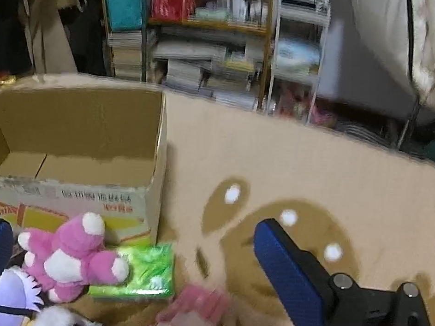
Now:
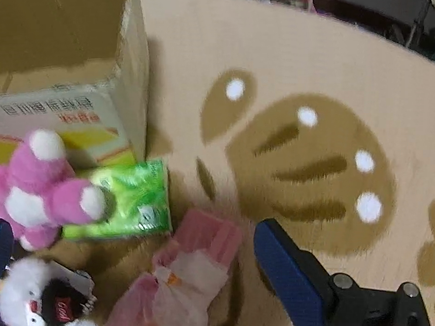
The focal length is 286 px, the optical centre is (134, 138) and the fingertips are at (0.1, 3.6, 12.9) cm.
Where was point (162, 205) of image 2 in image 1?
[168, 277]
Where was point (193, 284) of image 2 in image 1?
out of view
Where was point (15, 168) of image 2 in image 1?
[64, 237]
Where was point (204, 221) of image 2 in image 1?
[198, 292]
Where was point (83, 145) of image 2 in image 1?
[114, 227]
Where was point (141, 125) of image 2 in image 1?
[156, 216]
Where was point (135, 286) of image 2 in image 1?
out of view
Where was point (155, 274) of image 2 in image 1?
out of view
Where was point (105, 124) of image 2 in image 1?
[135, 215]
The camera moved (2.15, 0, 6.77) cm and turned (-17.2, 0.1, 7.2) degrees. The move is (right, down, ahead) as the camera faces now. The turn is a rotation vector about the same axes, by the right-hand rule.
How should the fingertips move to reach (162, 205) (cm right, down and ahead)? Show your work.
In image 1: (168, 277)
Lens distortion: too large to triangulate
Estimated depth ≈ 18.3 cm
Right of the camera = (x − centre x) × depth / focal length = (162 − 134) × 18.3 / 286 = 1.8 cm
Down from the camera = (y − centre y) × depth / focal length = (205 − 138) × 18.3 / 286 = 4.3 cm
From the fingertips = (right, down, depth) − fingertips = (1.8, 4.3, 18.3) − (0.1, 3.6, 12.9) = (1.7, 0.7, 5.4) cm
Would closing now pinch that exact spot? no
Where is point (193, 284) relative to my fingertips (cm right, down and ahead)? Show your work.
In image 1: out of view, so can't triangulate
Estimated depth ≈ 15.6 cm
Right of the camera ≈ 3.6 cm
Down from the camera ≈ 8.9 cm
From the fingertips = (right, down, depth) − fingertips = (3.6, 8.9, 15.6) − (0.1, 3.6, 12.9) = (3.5, 5.3, 2.7) cm
Would closing now pinch that exact spot? no
